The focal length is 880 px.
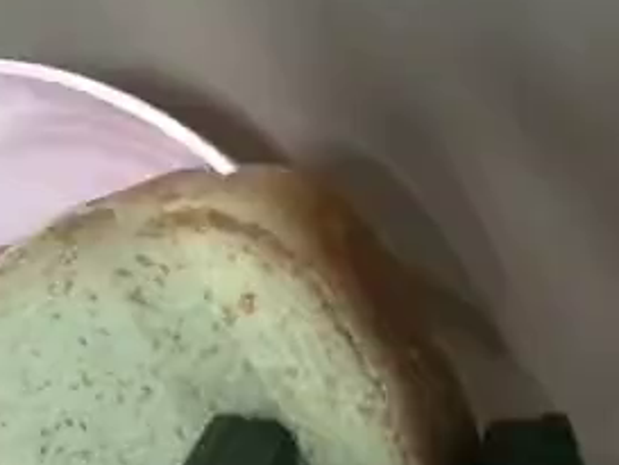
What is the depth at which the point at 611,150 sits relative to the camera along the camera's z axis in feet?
0.554

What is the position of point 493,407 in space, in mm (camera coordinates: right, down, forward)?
(41, 39, 192)

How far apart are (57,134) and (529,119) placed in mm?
105

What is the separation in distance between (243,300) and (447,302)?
0.059m

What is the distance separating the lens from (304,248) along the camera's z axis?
0.147m

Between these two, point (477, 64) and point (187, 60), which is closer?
point (477, 64)

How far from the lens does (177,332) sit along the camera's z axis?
0.164m

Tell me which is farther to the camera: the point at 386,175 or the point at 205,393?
the point at 386,175

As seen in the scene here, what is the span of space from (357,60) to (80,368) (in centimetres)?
8.4

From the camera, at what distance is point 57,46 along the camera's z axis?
0.726 feet

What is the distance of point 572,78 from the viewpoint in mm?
169

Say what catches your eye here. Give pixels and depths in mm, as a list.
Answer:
- toast slice [180,409]: 169 mm

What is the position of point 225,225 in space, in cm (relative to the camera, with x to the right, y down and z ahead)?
(-1.4, -0.1, 15.1)

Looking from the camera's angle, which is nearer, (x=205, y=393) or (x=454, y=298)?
(x=205, y=393)

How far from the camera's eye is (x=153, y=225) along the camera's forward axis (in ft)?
0.526

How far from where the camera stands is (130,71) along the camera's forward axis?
8.43 inches

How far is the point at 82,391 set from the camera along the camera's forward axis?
0.610 ft
